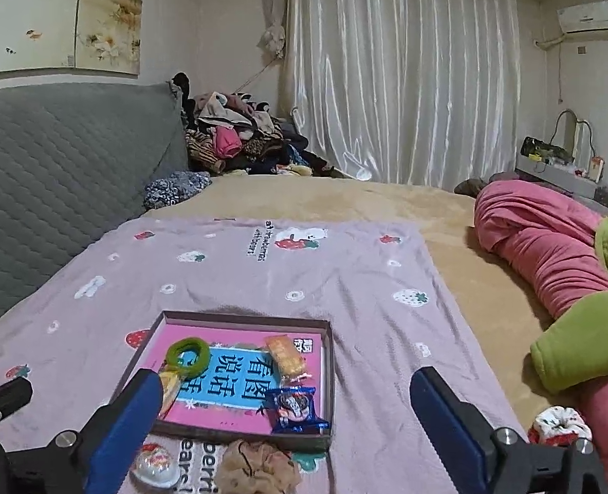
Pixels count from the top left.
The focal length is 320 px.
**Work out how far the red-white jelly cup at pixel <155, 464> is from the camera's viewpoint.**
247 mm

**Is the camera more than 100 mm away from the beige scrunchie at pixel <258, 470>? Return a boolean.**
true

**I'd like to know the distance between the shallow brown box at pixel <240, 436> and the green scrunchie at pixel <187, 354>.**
196 mm

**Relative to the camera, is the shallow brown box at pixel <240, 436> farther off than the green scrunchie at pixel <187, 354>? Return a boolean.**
false

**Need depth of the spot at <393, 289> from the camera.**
652 mm

